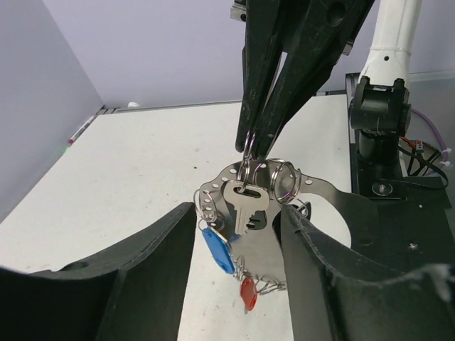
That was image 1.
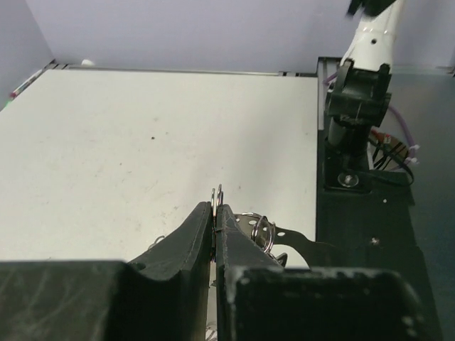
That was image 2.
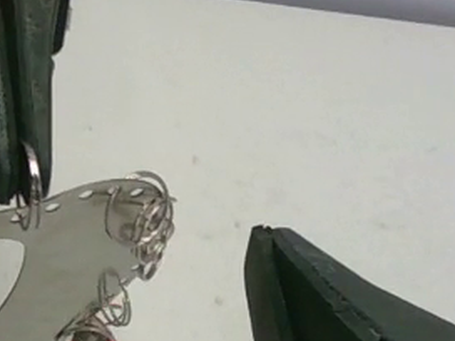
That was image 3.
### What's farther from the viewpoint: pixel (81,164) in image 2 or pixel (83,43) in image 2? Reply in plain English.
Looking at pixel (81,164) in image 2 and pixel (83,43) in image 2, the one further back is pixel (83,43) in image 2.

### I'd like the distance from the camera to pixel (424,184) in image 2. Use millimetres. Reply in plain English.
Pixel (424,184) in image 2 lies at roughly 466 millimeters from the camera.

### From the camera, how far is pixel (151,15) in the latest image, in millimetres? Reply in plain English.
The distance from the camera to pixel (151,15) in the latest image is 745 millimeters.

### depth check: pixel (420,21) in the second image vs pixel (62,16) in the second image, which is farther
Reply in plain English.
Between pixel (420,21) in the second image and pixel (62,16) in the second image, the more distant from the lens is pixel (62,16) in the second image.

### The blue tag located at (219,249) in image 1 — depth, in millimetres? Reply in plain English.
Relative to the camera, the blue tag located at (219,249) in image 1 sits at a depth of 176 millimeters.

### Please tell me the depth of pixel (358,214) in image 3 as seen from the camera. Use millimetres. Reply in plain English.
The range from the camera to pixel (358,214) in image 3 is 687 millimeters.

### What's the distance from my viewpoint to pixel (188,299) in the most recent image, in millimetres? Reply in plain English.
Measured from the camera, pixel (188,299) in the most recent image is 568 millimeters away.

